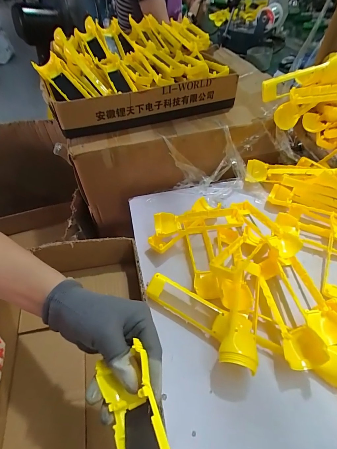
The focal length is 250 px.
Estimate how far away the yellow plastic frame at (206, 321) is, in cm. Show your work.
Edges: (146, 293), (256, 350)
Real span ~ 18.3 cm
Span in the image = sqrt((256 - 146)**2 + (350 - 293)**2) = 124 px
Distance from the camera = focal length * real span / span in the image = 250 * 18.3 / 124 = 36.9 cm
